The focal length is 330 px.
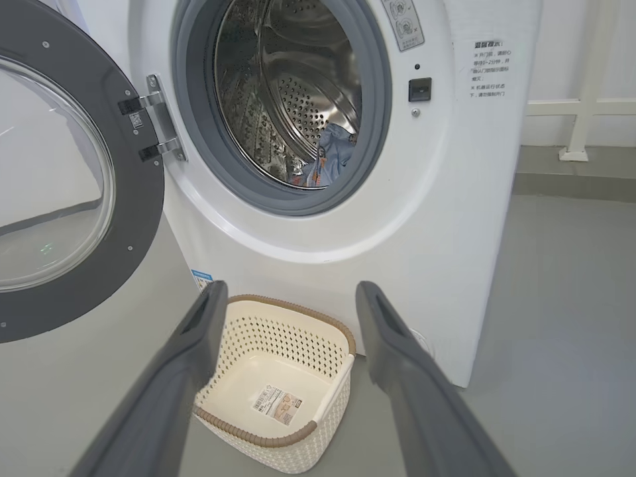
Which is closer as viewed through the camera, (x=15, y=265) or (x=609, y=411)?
(x=15, y=265)

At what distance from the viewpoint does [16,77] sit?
0.320 meters

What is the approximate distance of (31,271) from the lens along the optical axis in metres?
0.385

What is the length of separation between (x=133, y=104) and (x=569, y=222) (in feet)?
3.376

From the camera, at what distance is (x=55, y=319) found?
423 mm

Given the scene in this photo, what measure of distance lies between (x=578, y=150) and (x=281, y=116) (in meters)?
0.821

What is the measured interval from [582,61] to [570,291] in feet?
1.946

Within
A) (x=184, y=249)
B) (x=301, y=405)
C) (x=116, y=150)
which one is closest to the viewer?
(x=116, y=150)

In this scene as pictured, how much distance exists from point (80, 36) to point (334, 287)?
1.593 ft

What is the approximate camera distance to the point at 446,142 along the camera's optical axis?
33.1cm

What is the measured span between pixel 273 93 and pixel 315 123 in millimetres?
112

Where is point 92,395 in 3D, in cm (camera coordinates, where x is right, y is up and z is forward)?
(-44.6, -31.4, 58.5)

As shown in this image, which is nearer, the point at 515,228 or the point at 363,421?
the point at 363,421

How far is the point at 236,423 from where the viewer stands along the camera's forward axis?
507mm

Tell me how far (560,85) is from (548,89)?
2.6 centimetres

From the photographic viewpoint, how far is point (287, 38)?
25.18 inches

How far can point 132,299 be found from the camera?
817 millimetres

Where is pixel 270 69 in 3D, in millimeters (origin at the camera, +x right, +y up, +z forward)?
(-101, 358, 674)

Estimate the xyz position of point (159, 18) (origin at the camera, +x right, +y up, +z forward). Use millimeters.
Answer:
(-206, 288, 395)

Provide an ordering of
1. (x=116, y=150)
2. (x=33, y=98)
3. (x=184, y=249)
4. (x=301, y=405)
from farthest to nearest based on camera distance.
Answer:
(x=184, y=249) > (x=301, y=405) > (x=116, y=150) > (x=33, y=98)

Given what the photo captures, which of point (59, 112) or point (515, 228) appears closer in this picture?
point (59, 112)

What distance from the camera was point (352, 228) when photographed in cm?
45.4

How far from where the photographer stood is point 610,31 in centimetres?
78.4
